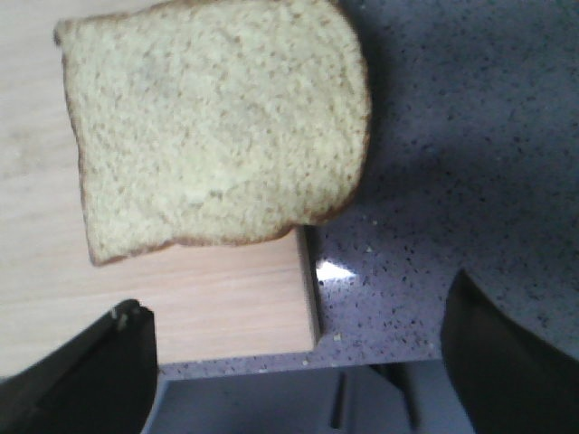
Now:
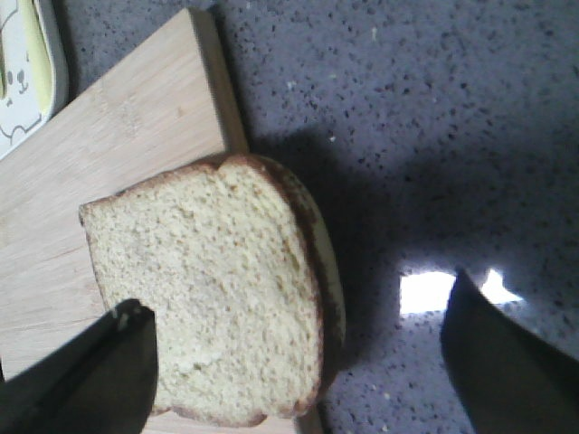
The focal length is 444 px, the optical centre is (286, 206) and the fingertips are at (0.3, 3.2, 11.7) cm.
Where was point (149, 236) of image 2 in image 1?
[171, 60]
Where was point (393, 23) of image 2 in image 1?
out of view
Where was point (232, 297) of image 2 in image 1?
[276, 120]
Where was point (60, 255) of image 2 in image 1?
out of view
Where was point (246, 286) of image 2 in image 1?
[295, 108]
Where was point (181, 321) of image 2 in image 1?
[202, 148]
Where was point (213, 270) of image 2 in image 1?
[256, 95]
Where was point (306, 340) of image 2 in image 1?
[350, 153]
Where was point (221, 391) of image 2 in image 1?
[245, 211]
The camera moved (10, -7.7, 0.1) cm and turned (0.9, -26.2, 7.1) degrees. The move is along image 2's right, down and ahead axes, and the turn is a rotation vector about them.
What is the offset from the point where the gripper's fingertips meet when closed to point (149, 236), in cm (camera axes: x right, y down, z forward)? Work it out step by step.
Match in image 1: (171, 60)
Lens distortion: small
Corrected for the turn = (171, 60) rotated by (-0.9, 26.2, -7.1) degrees = (361, 73)
Disparity in x = 361 - 149 = 212 px
Pixels from centre = 361 - 286 = 75 px
Depth = (focal length * move right - pixels from centre * move ahead) / disparity = (444 * 10 - 75 * 0.1) / 212 = (4440 - 7.5) / 212 = 4432.5 / 212 = 20.9 cm
Right of the camera = (x - centre x) * depth / focal length = (149 - 286) * 20.9 / 444 = -6.4 cm
Down from the camera = (y - centre y) * depth / focal length = (236 - 206) * 20.9 / 444 = 1.4 cm
From the fingertips = (right, down, depth) - fingertips = (-6.4, 1.4, 20.9) - (0.3, 3.2, 11.7) = (-6.7, -1.8, 9.2) cm
Between the fingers? no
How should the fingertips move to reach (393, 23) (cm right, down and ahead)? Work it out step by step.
Match in image 1: out of view, so can't triangulate
Depth by eye: about 16.6 cm
Right of the camera = (x - centre x) * depth / focal length = (393 - 286) * 16.6 / 444 = 4.0 cm
Down from the camera = (y - centre y) * depth / focal length = (23 - 206) * 16.6 / 444 = -6.8 cm
From the fingertips = (right, down, depth) - fingertips = (4.0, -6.8, 16.6) - (0.3, 3.2, 11.7) = (3.7, -10.0, 4.9) cm
Between the fingers? no
